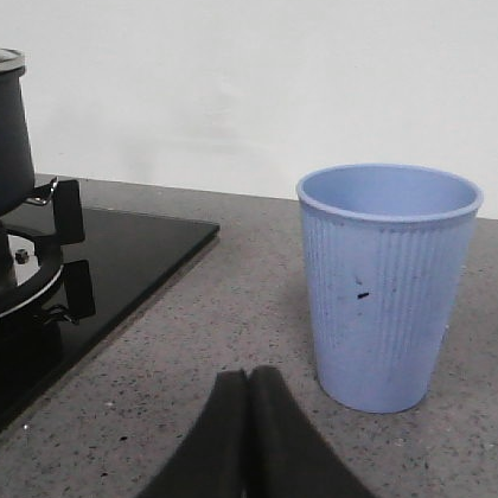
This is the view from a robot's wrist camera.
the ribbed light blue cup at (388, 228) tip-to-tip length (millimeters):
125
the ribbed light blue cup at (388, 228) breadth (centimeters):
6.4
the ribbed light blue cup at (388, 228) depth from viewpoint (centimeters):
22.8
